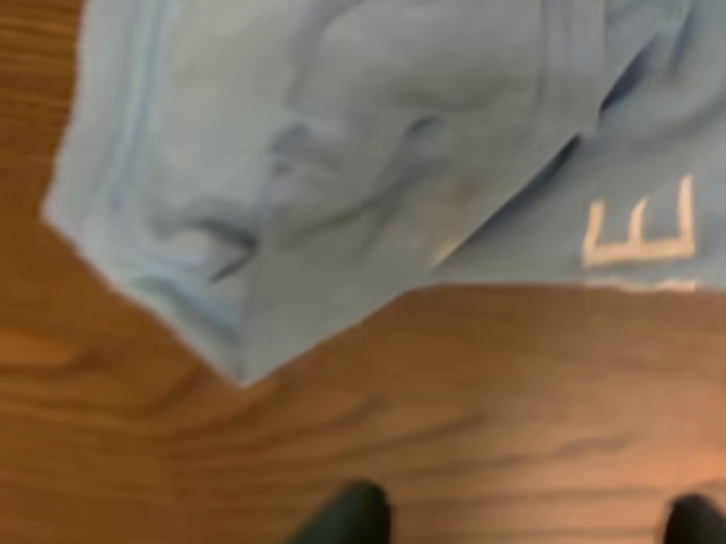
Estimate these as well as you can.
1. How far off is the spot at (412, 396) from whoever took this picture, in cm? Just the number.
27.8
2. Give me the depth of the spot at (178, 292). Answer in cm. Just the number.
28.6
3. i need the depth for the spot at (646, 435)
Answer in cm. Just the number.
25.9
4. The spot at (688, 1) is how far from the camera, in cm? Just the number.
21.1
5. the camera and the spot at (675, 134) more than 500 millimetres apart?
Nope
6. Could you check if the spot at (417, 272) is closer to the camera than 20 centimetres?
Nope
